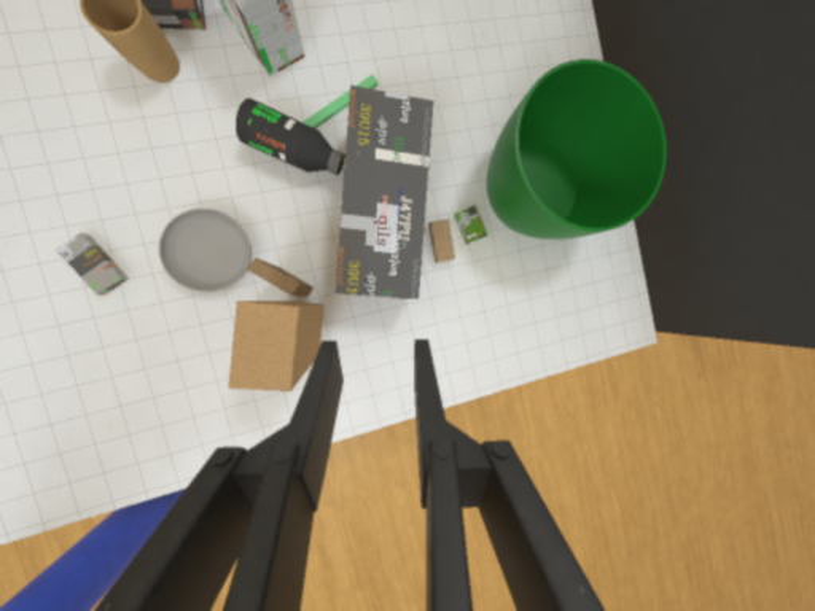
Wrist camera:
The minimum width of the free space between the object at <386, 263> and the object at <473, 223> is 6.2 cm.
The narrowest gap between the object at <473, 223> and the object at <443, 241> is 1.5 cm.
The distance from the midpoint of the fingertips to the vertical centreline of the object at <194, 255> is 22.7 cm.
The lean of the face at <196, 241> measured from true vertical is 90°.
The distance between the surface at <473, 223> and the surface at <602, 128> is 22.3 cm.
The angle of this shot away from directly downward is 9°.
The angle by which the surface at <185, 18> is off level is 88°.
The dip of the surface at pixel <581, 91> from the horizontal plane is 86°.
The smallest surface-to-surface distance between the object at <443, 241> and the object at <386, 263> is 2.3 cm.
